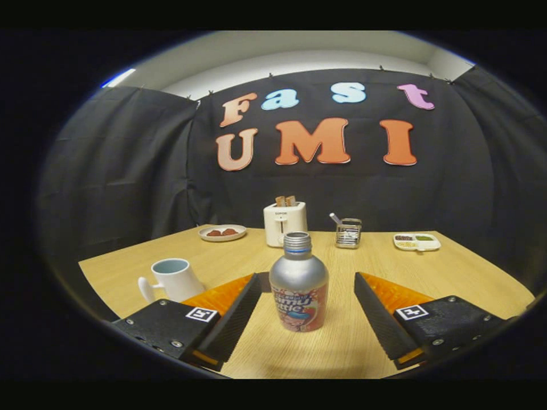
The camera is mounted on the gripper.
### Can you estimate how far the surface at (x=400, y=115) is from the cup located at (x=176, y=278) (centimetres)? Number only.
105.3

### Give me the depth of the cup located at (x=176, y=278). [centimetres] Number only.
24.7

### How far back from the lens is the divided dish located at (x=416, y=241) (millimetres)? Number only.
462

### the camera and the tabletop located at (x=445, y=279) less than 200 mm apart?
no

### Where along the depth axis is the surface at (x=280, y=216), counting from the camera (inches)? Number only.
23.1

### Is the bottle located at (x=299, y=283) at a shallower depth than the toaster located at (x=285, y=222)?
yes

